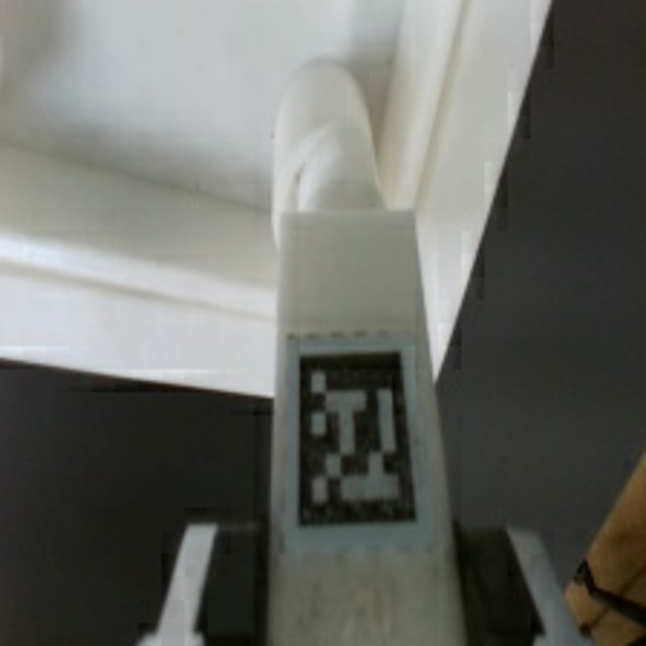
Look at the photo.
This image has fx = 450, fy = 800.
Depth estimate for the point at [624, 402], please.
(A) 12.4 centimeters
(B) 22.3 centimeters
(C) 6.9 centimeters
B
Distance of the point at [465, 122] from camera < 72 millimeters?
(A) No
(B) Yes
A
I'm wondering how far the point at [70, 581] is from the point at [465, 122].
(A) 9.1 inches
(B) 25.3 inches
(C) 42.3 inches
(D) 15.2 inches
A
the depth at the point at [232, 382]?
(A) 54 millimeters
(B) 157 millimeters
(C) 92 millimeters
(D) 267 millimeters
B
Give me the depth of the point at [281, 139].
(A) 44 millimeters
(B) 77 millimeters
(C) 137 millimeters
C
